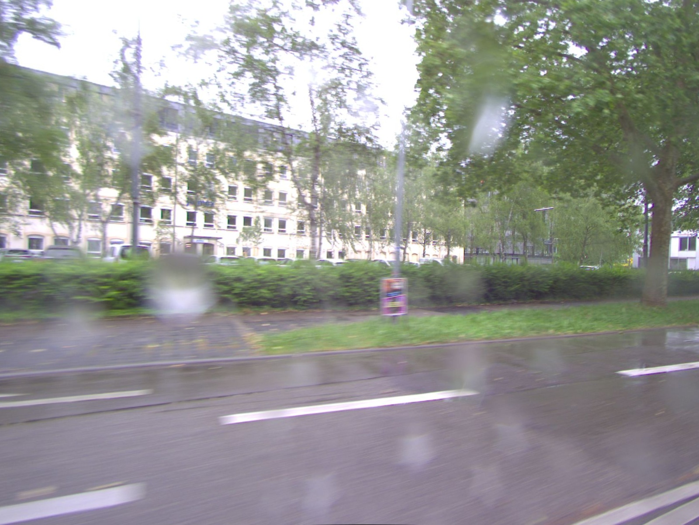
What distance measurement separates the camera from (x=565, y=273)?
21284mm

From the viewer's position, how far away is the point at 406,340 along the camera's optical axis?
353 inches

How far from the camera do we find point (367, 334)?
9225 mm

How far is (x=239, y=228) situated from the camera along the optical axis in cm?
5680

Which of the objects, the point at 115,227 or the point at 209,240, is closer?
the point at 115,227

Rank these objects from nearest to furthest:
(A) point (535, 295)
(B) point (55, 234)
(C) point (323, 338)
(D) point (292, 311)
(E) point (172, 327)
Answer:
(C) point (323, 338), (E) point (172, 327), (D) point (292, 311), (A) point (535, 295), (B) point (55, 234)

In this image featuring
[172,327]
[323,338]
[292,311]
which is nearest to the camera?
[323,338]

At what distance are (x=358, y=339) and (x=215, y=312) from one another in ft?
17.5

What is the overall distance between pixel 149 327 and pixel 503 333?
819cm

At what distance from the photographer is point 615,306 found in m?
15.4

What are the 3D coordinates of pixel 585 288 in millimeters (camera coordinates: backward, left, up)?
(-22253, -12463, -1327)

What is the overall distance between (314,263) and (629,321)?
32.7 ft

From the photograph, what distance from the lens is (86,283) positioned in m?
11.4

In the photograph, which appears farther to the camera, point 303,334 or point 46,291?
point 46,291

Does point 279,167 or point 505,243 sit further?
point 505,243

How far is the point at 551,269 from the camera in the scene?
20.8 m

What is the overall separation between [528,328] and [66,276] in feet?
38.3

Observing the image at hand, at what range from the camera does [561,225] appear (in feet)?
162

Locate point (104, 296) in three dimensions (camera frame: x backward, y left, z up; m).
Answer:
(-11.32, 6.29, -0.84)

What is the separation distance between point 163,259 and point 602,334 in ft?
40.8

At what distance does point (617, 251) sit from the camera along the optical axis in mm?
51831

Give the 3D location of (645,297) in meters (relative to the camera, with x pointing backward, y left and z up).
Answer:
(-16.44, -11.66, -1.31)

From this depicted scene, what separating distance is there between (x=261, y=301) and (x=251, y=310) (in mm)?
476
